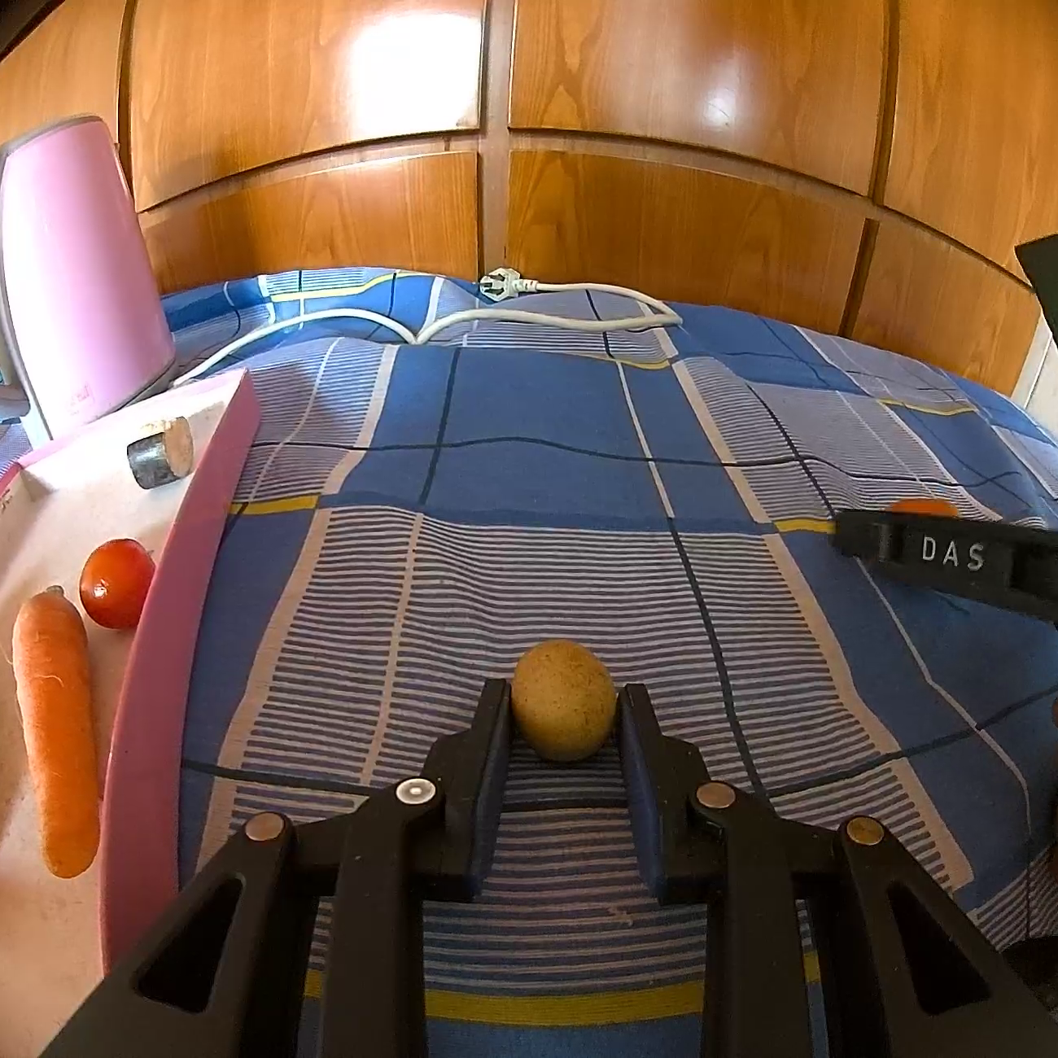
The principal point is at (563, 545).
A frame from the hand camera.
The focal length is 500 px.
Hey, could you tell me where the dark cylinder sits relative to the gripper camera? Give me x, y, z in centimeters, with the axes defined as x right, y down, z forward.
(-17.5, -4.9, 16.2)
